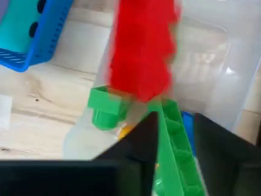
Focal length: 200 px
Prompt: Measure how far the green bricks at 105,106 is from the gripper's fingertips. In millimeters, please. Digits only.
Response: 101

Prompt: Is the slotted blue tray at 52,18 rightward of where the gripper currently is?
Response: no

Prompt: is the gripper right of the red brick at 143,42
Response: yes

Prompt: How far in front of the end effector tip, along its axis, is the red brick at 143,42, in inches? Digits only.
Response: 2.6

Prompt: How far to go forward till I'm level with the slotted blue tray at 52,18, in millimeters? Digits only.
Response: 140

